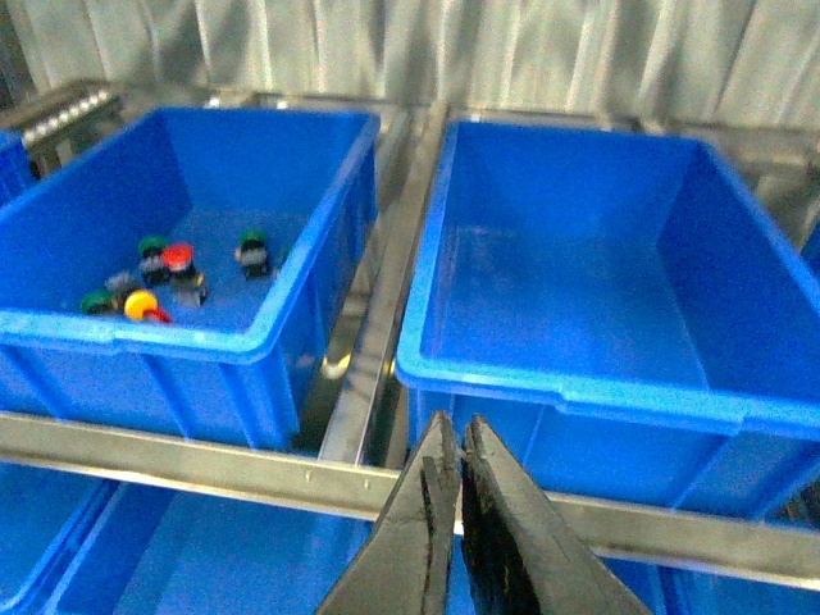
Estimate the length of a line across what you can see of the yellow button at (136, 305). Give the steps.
Physical size ≈ 3.9 cm
Opposite edges: (125, 314), (152, 294)
Size in the image = √((152 - 125)² + (314 - 294)²) = 34 px
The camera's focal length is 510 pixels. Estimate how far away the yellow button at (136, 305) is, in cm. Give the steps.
Depth = focal length × physical size / size in the image = 510 × 3.9 / 34 = 58.5 cm
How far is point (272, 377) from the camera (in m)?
0.434
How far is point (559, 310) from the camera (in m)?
0.672
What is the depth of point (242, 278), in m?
0.711
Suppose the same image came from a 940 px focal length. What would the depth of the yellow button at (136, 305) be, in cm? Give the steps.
Depth = focal length × physical size / size in the image = 940 × 3.9 / 34 = 107.8 cm
